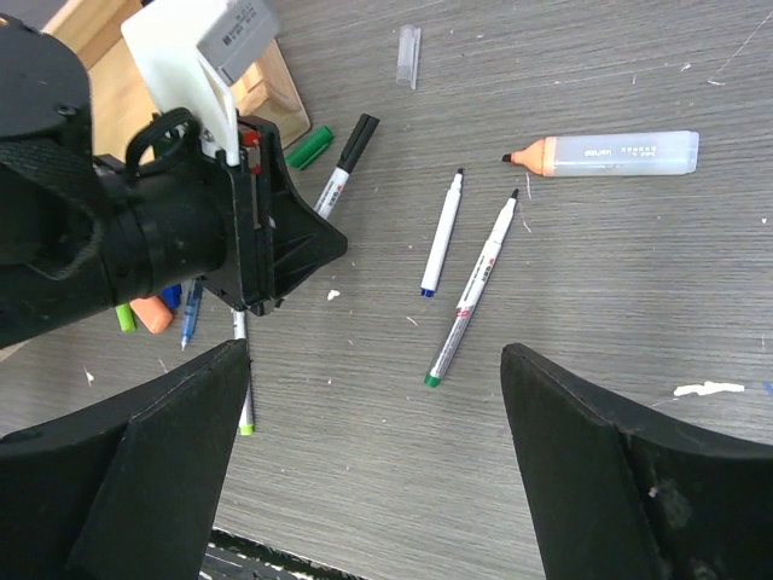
- Project the fingertip-to-white pen near column 447, row 220 vector onto the approach axis: how long is it?
- ~6.0 inches
- how much do we shift the wrist sideways to center the fingers on the white pen near column 447, row 220
- 1.8 inches to the right
- Tell me the sideways distance I'd have to cover to line up with the green cap near column 315, row 145.
- 1.8 inches to the left
- how much do we shift the wrist sideways to center the fingers on the blue-inked pen near column 191, row 295
- 6.1 inches to the left
- Determine the axial distance between the fingertips and the green cap near column 315, row 145.
- ~9.2 inches
